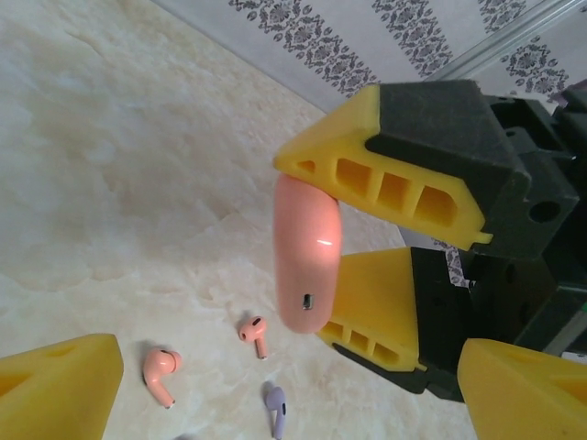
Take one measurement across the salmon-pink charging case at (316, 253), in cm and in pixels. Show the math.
Physical span ≈ 2.0 cm
Endpoints: (274, 253), (340, 253)
Span in pixels = 340 - 274 = 66 px
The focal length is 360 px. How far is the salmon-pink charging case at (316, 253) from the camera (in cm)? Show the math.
Distance = focal length * physical span / span in pixels = 360 * 2.0 / 66 = 10.9 cm
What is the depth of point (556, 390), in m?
0.065
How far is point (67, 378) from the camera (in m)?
0.073
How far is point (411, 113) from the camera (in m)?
0.095
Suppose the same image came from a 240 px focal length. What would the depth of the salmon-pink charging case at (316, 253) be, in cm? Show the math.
Distance = focal length * physical span / span in pixels = 240 * 2.0 / 66 = 7.3 cm
